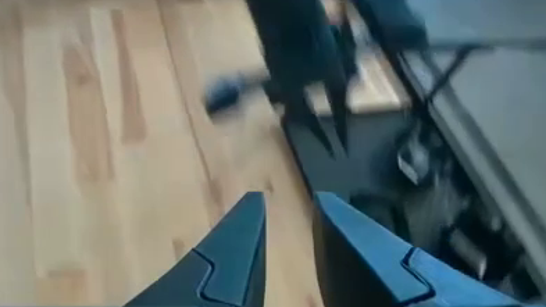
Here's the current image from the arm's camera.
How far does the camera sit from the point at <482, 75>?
About 227.8 centimeters
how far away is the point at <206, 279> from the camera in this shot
About 6.6 centimeters
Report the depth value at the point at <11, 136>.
About 48.8 centimeters
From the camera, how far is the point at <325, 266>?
About 9.7 centimeters
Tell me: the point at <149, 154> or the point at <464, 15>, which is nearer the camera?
The point at <149, 154>
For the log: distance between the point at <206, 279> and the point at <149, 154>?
About 47.7 centimeters
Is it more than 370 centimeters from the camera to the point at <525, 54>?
No
